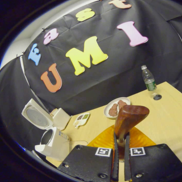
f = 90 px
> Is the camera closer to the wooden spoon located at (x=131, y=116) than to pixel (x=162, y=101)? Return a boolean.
True
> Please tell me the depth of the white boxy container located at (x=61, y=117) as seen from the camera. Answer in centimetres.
77 centimetres.
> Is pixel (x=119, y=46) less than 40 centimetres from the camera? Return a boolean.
False
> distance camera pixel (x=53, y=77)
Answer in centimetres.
87 centimetres.
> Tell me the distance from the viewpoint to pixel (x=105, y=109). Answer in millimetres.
576 millimetres.
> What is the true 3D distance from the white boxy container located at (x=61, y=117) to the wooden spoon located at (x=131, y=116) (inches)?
33 inches.
